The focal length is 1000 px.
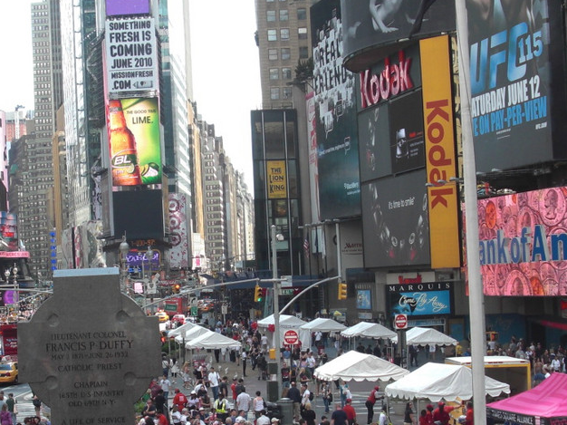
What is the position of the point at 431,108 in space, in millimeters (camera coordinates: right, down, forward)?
(8526, -5971, 59504)

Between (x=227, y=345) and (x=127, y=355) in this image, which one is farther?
(x=227, y=345)

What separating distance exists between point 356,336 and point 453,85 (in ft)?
75.8

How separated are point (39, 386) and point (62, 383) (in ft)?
0.87

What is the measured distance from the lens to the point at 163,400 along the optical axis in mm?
33643

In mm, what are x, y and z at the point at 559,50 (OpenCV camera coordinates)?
(12118, -7089, 45892)

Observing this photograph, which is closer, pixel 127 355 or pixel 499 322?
pixel 127 355

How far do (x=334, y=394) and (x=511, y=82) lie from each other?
18.7 metres

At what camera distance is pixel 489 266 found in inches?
2059

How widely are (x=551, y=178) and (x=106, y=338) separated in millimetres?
40663

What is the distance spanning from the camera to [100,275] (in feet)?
38.6

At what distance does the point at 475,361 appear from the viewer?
11817 mm

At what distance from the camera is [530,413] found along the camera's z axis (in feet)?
62.0

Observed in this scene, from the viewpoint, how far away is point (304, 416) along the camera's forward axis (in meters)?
28.1

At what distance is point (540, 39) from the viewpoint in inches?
1839

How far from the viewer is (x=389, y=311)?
67.8 metres

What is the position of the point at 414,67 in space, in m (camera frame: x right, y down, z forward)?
(8.05, -8.91, 63.76)

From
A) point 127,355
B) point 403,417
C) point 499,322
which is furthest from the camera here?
point 499,322

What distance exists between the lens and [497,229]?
5125cm

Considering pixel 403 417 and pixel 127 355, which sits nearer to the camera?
pixel 127 355

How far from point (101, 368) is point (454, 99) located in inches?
1955

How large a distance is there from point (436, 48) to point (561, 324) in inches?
777

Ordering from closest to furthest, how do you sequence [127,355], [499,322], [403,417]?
[127,355], [403,417], [499,322]
